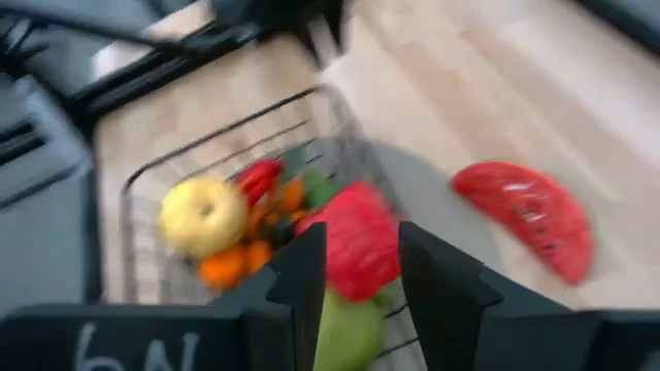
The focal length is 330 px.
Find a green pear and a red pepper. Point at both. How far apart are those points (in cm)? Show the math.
Green pear: pixel (349, 344), depth ≈ 26.3 cm
Red pepper: pixel (258, 178), depth ≈ 34.3 cm
Offset across the image ≈ 16.1 cm
Depth offset = 34.3 − 26.3 = 8.0 cm
Distance = √(offset across the image² + depth offset²) = √(16.1² + 8.0²) = 18.0 cm
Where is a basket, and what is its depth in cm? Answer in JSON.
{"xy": [305, 124], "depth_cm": 47.0}
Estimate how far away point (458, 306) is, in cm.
6.5
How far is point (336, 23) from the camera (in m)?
0.331
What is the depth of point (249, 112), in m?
0.507
